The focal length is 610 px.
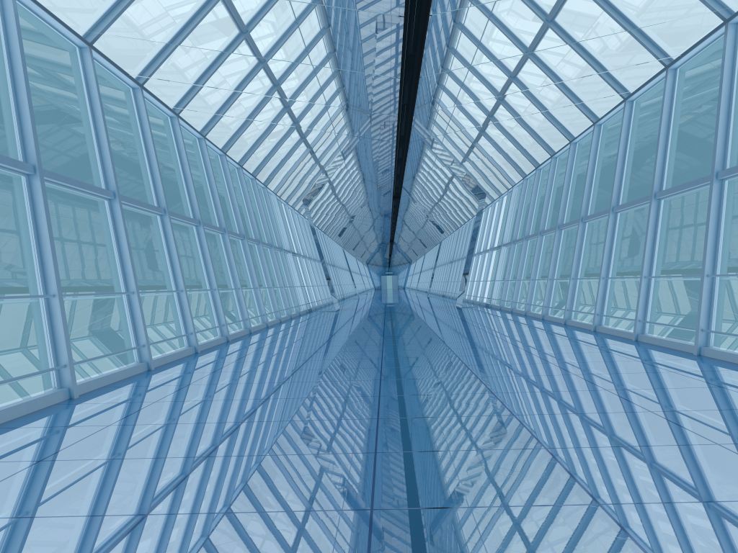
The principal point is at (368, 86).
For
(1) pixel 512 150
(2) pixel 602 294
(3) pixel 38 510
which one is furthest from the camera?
(1) pixel 512 150

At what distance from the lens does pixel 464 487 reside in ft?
9.75

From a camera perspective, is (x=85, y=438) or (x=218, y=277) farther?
(x=218, y=277)

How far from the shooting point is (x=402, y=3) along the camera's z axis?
234 inches

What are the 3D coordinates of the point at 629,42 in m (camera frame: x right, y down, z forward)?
(3.75, -0.64, 8.79)

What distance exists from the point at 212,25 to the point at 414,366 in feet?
15.7

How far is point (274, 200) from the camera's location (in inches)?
955

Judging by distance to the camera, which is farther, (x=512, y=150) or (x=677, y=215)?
(x=677, y=215)

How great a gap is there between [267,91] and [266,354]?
4.00 metres

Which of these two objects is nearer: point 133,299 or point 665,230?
point 133,299

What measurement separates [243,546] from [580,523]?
136cm

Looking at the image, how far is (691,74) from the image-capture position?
37.3 m

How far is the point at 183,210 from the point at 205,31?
72.6 ft

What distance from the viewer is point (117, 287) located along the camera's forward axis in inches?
1093

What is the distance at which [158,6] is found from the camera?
7.14 meters

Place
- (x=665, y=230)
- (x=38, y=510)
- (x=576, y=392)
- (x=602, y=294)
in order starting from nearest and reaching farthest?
(x=38, y=510), (x=576, y=392), (x=602, y=294), (x=665, y=230)

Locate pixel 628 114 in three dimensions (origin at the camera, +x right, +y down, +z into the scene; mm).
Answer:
(5382, 587, 12639)

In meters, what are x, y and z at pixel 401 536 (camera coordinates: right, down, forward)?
(0.13, 1.79, 2.42)

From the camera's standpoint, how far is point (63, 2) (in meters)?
7.54

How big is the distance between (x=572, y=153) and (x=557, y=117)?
13.2 feet

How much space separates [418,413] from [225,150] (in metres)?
12.2

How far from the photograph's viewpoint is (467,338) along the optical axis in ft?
35.3

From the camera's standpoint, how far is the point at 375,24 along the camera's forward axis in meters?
6.55
